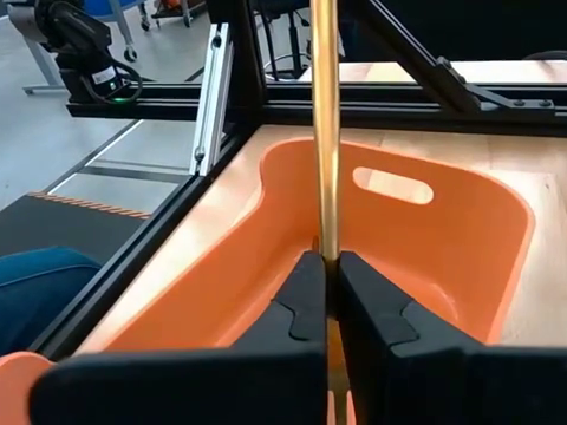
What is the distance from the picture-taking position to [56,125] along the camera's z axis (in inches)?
108.32

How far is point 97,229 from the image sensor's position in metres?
1.704

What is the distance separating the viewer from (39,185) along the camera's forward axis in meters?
2.107

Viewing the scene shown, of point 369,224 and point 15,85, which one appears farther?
point 15,85

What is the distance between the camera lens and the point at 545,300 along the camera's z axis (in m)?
0.211

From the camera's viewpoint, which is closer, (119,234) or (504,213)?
(504,213)

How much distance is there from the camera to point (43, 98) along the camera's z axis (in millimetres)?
3196

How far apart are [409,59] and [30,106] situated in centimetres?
353.9

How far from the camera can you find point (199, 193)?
0.357m

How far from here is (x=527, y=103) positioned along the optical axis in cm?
33.9

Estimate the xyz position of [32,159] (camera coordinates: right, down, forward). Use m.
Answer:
(-1.534, -0.321, 2.359)

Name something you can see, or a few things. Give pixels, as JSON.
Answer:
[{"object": "gold fork", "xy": [325, 118]}]

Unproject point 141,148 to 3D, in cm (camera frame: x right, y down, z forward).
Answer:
(-87.9, -39.8, 239.0)

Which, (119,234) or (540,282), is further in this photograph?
(119,234)

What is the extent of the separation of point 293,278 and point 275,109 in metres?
0.369

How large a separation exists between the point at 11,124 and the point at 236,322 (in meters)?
3.345

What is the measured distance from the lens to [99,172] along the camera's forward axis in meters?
2.202

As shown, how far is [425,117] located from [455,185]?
7.90 inches
